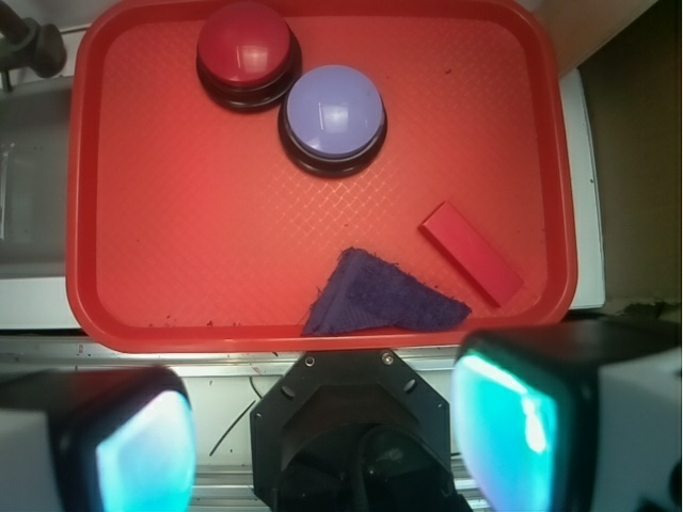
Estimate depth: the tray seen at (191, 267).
28.8 centimetres
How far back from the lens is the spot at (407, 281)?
27.5 centimetres
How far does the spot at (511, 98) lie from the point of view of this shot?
29.3 centimetres
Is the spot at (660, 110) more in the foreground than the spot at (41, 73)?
yes
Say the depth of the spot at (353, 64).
29.2 centimetres
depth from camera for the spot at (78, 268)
27.7 centimetres
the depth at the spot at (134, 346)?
27.5 centimetres
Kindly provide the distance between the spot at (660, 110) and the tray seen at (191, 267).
37.8 centimetres
